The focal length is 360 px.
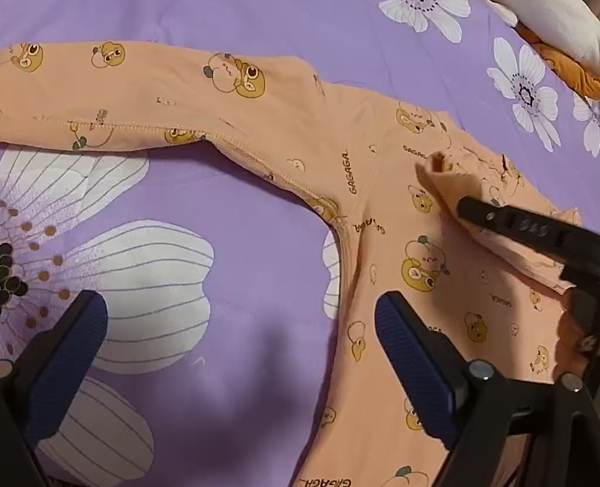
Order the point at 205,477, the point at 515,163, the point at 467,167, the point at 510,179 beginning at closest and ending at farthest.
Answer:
the point at 205,477
the point at 467,167
the point at 510,179
the point at 515,163

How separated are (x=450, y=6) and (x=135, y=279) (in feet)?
2.165

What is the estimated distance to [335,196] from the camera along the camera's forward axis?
22.9cm

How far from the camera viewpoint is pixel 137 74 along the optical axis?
0.211m

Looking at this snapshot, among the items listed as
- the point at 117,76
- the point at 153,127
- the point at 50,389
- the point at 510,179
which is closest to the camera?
the point at 50,389

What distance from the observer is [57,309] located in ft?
0.470

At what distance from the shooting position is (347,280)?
0.215 m

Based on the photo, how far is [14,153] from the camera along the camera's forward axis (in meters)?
0.153

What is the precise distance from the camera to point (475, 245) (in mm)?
287

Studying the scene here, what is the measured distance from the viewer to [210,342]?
0.556 feet

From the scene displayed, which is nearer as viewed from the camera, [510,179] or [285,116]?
[285,116]

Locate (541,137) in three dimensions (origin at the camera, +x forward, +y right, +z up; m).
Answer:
(0.513, 0.435, 0.165)

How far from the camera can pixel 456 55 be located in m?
0.474

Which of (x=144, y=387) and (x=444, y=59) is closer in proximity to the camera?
(x=144, y=387)

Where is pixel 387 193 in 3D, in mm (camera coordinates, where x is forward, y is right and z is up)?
(261, 65, 35)

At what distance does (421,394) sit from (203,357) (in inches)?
4.41

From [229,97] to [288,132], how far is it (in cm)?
5.0

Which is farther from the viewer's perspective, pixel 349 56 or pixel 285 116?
pixel 349 56

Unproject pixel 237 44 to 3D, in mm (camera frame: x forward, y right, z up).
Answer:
(271, -49, 169)

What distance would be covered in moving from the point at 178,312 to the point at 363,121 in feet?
0.705

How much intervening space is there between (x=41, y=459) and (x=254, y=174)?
204 mm

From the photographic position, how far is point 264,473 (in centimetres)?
15.6

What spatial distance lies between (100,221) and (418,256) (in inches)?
8.15
